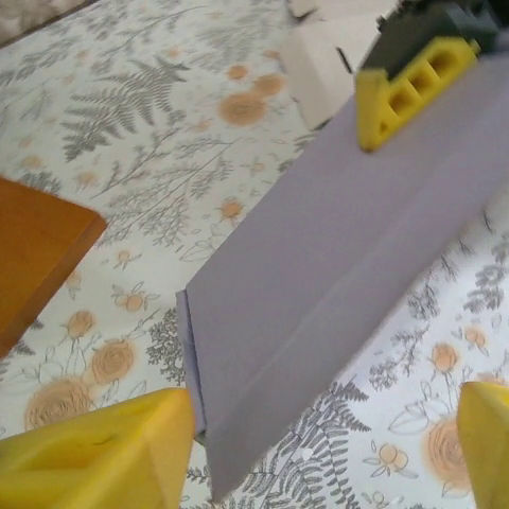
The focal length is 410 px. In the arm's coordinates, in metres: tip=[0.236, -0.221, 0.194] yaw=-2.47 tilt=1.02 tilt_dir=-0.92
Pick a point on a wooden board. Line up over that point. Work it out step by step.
Wooden board: at (34, 235)
Going straight down, the gripper lands at: (314, 476)
Offset right in the picture ≈ -0.209 m
Offset up in the picture ≈ 0.157 m
Picture right, in the arm's axes = (cos(yaw), sin(yaw)) = (cos(-2.47), sin(-2.47)) = (-0.783, -0.622)
Picture up, in the arm's axes = (-sin(yaw), cos(yaw)) = (0.622, -0.783)
Move = offset right * picture right + offset up * picture up = -0.209 * (-0.783, -0.622) + 0.157 * (0.622, -0.783) = (0.261, 0.007) m
Target = tip + move = (0.236, -0.221) + (0.261, 0.007) = (0.497, -0.214) m
Distance to move = sqrt(0.261^2 + 0.007^2) = 0.261 m
Lined up before the move (within 0.02 m)? 0.261 >= 0.02, so no
